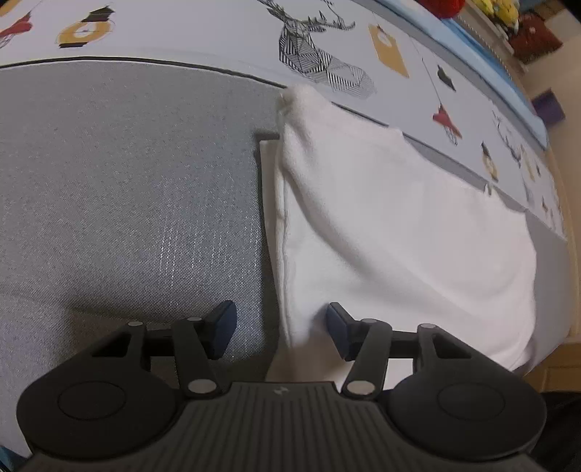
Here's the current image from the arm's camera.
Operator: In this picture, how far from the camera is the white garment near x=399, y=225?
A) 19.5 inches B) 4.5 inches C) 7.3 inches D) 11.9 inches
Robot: C)
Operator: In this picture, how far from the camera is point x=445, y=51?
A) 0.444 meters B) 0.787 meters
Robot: A)
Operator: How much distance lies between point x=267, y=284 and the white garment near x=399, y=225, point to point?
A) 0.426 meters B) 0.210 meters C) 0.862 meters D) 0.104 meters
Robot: D)
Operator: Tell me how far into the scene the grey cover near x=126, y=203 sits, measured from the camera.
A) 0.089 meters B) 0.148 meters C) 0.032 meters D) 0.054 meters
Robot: B)
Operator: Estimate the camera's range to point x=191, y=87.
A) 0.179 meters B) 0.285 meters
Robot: A)
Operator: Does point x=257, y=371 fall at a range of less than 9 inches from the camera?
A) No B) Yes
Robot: B)
